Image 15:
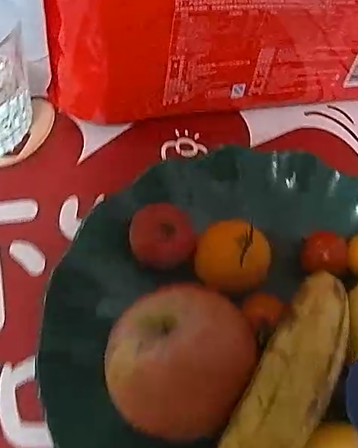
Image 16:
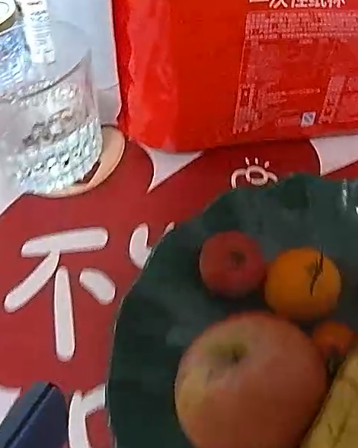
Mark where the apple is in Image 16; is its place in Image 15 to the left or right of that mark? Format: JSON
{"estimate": "left"}
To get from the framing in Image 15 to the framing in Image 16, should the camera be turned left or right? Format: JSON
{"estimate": "left"}
